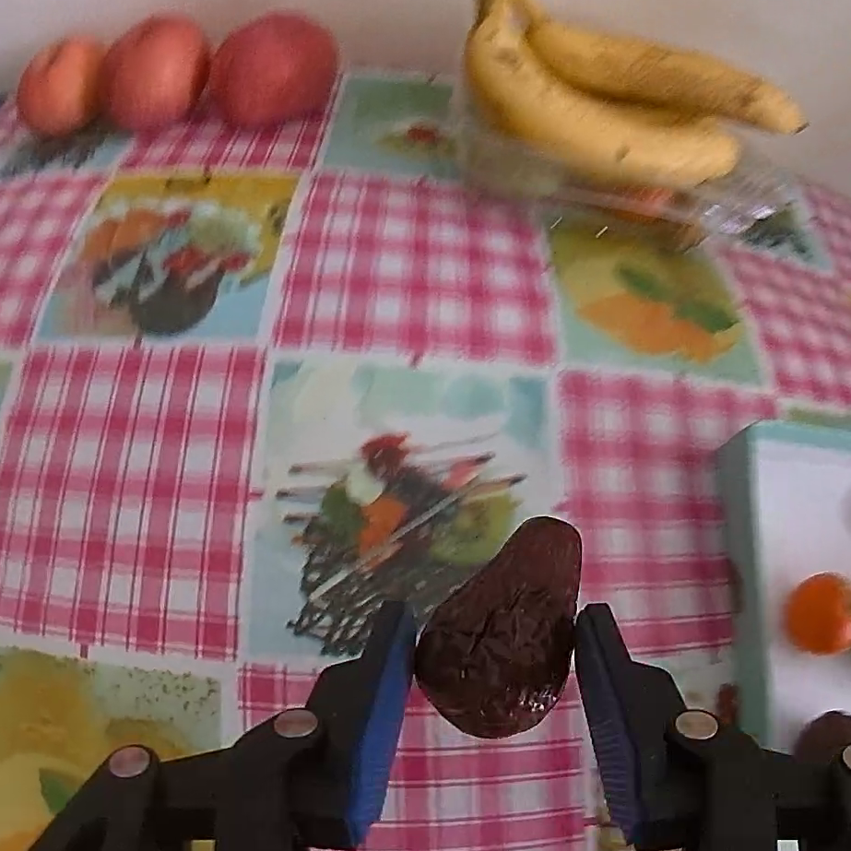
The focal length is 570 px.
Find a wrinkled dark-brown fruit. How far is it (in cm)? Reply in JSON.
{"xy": [490, 665], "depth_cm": 10.9}
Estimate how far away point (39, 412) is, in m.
0.18
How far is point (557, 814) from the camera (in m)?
0.17
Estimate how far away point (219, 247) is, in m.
0.23
